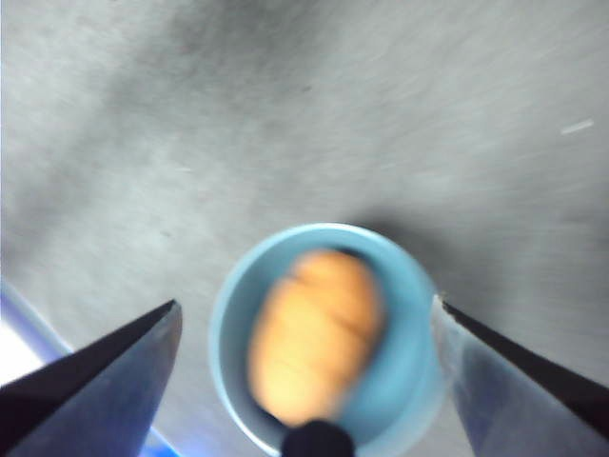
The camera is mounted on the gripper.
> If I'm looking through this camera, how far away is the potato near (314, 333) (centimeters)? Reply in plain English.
Looks like 22 cm.
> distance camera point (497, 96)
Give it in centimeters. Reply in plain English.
The camera is 27 cm from point (497, 96).
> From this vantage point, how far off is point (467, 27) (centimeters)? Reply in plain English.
Roughly 28 cm from the viewpoint.
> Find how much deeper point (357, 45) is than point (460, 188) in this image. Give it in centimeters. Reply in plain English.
The gap is 4 cm.
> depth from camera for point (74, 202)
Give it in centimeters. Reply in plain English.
It's roughly 36 cm from the lens.
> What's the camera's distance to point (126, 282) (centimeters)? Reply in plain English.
It's about 33 cm away.
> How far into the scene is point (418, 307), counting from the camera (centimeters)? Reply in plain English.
Somewhere near 23 cm.
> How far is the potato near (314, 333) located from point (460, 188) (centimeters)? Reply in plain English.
Around 13 cm.
